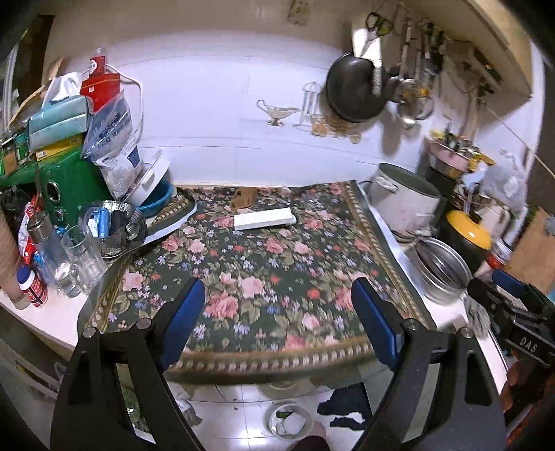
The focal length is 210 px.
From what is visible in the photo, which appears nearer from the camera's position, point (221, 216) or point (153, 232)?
point (153, 232)

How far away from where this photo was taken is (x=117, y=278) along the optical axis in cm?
32.3

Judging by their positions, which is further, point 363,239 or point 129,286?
point 363,239

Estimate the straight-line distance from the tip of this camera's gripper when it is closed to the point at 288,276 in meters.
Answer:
0.326

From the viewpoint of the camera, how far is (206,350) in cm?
28.4

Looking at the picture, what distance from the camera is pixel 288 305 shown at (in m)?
0.385

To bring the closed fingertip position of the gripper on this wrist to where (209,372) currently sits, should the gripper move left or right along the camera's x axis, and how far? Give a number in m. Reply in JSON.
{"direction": "left", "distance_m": 0.105}

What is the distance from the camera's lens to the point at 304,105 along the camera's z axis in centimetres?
56.2

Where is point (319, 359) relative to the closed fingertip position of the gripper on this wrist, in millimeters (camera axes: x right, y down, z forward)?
(69, 193, 168)

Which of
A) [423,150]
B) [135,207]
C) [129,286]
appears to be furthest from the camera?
[423,150]

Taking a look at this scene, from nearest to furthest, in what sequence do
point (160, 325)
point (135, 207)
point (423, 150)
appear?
point (160, 325) → point (135, 207) → point (423, 150)

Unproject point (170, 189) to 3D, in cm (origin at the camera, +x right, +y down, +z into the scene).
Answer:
(-31.6, -9.8, 56.1)

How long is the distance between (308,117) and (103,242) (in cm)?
63.7

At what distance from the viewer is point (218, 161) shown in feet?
2.048

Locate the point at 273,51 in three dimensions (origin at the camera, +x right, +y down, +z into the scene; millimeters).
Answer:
(-14, -478, 448)

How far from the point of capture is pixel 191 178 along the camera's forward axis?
638mm

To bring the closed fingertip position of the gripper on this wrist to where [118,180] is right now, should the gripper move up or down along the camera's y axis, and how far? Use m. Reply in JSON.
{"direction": "up", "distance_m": 0.141}

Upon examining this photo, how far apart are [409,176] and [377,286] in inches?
17.05

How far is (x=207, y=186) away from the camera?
0.653 m

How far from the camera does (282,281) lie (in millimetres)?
432

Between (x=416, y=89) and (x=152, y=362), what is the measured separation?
2.604 ft

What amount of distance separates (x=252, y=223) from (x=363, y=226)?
341mm

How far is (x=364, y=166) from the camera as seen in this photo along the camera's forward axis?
717 millimetres

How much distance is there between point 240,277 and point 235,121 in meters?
0.432

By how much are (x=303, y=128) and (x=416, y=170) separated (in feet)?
1.795

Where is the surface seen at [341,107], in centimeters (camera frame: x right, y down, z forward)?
(18.3, -33.6, 53.3)
